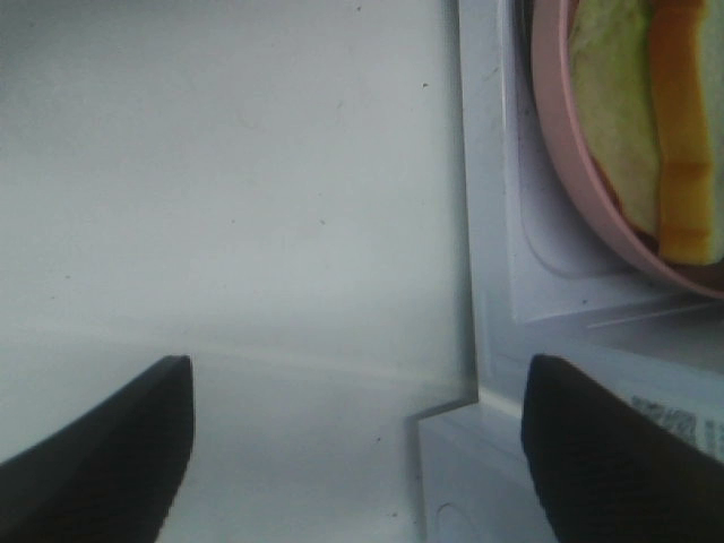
### From the tips of the fingers, how far forward along the approach axis is the sandwich at column 635, row 112?
12.9 cm

### How much left-right adjustment before the fingers are lined up with the sandwich at column 635, row 112?
11.2 cm right

### In the gripper's camera frame: up or down to point at the sandwich at column 635, row 112?
up

